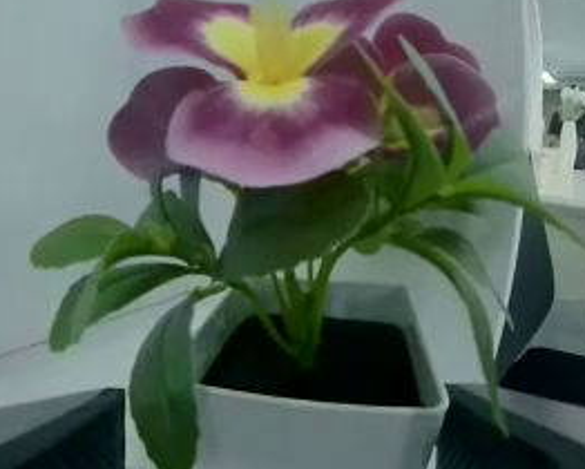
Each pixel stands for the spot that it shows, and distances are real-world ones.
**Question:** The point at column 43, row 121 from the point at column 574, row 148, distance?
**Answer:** Around 176.1 centimetres.

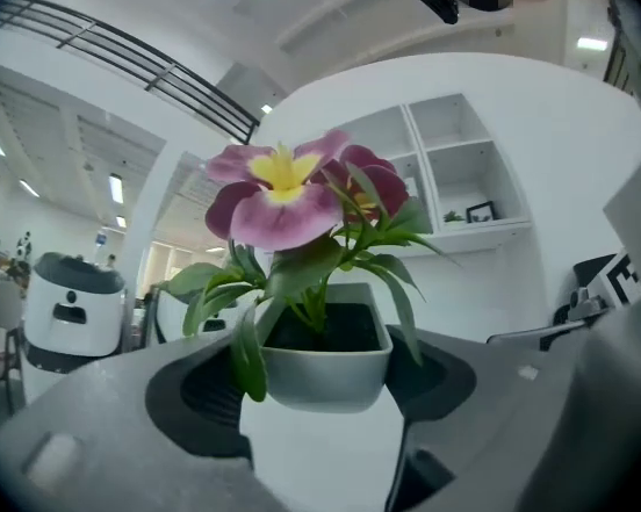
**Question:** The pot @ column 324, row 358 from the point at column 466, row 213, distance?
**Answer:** Around 83.8 centimetres.

